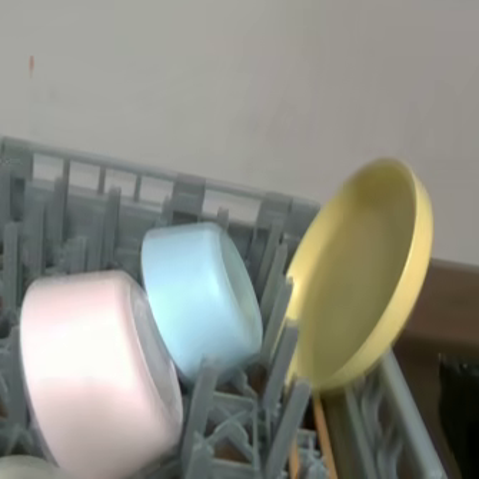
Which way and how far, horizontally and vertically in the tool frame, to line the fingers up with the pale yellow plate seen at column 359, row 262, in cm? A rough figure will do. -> Shift 12 centimetres to the right and 12 centimetres down.
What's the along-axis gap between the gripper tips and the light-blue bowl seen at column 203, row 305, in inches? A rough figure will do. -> That'd be 6 inches.
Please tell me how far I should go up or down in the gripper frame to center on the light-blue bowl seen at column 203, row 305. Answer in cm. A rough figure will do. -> The TCP, moving up or down in the gripper's own frame to center on the light-blue bowl seen at column 203, row 305, needs to go 10 centimetres down.
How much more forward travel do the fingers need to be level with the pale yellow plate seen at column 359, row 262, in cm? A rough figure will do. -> Approx. 24 centimetres.
